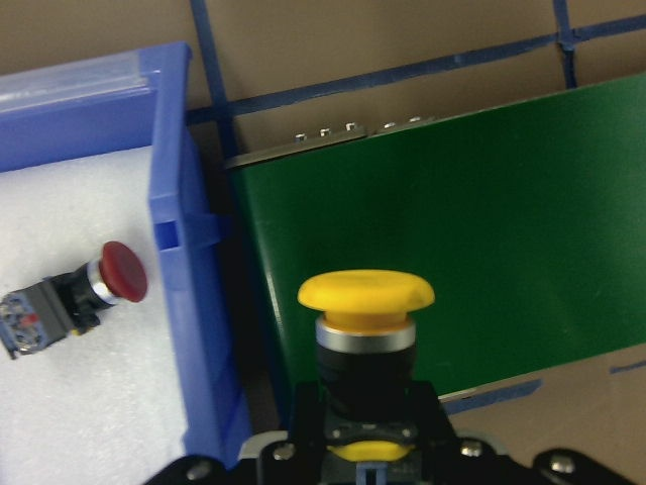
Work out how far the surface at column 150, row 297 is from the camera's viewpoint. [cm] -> 29.1
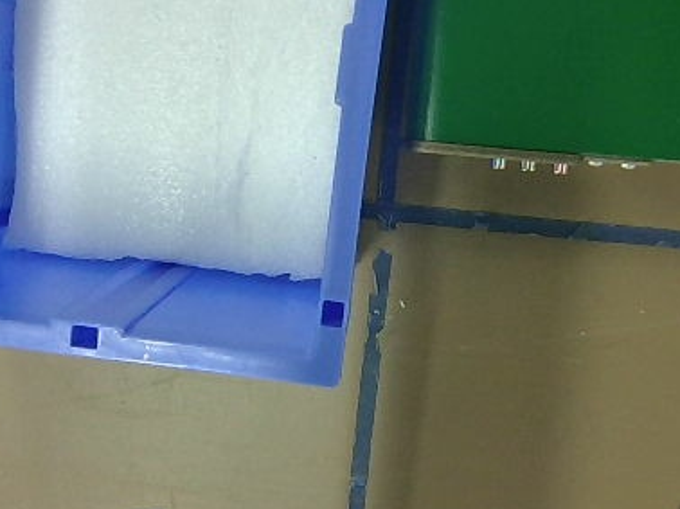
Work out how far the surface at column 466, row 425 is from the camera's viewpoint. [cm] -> 47.1
